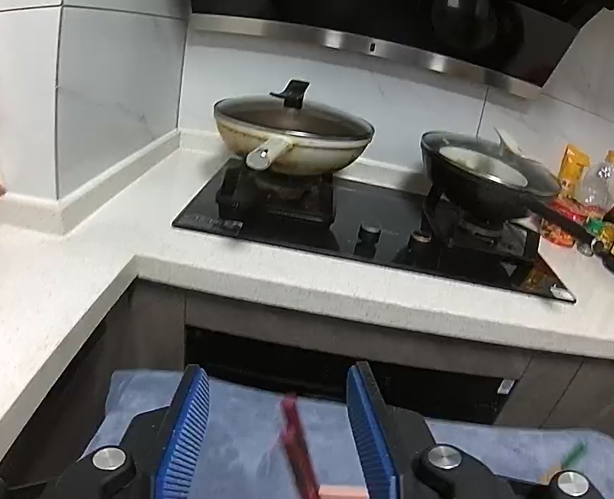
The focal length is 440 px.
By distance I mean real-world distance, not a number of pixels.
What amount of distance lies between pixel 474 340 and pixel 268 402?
1.196 ft

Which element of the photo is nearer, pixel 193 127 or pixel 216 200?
pixel 216 200

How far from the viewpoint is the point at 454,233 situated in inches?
34.25

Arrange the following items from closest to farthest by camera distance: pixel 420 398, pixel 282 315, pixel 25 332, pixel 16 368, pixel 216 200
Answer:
pixel 16 368
pixel 25 332
pixel 282 315
pixel 420 398
pixel 216 200

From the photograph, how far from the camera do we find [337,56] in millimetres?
1032

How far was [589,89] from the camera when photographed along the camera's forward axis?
0.999 m

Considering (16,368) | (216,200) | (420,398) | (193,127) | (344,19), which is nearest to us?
(16,368)

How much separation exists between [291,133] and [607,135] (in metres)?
0.979

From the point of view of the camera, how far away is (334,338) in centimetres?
67.7

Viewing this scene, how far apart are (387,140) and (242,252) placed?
2.000 feet

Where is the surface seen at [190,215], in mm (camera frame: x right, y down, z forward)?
(-203, -60, 751)

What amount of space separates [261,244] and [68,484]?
0.657 meters

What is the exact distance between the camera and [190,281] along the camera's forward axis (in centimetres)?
63.6

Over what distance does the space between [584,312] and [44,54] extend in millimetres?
1012

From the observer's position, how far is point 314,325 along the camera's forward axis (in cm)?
66.9

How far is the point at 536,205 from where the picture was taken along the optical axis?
720mm

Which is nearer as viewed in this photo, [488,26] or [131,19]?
[131,19]

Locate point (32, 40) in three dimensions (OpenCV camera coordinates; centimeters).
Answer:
(-39.0, -30.7, 49.4)

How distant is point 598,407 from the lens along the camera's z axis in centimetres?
73.1

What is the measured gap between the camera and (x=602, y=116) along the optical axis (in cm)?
102.8

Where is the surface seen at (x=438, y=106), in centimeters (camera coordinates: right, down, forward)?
(34.5, -36.9, 106.8)

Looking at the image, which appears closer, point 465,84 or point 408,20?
point 408,20

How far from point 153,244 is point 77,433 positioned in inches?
12.38
